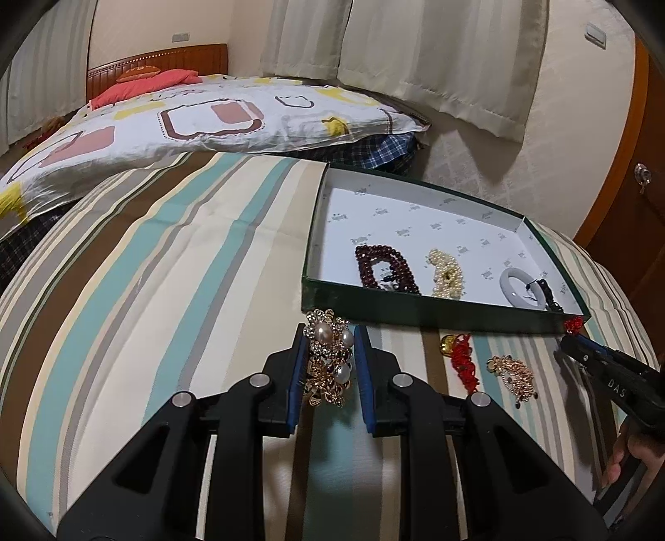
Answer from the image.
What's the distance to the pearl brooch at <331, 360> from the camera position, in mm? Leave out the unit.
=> 113
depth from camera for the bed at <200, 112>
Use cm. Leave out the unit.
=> 48.3
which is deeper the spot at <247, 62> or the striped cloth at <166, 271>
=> spot at <247, 62>
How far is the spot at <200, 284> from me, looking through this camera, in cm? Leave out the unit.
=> 18.2
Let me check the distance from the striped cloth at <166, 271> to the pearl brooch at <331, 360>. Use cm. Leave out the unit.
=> 16.1
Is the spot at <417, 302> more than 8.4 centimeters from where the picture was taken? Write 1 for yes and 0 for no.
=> 1
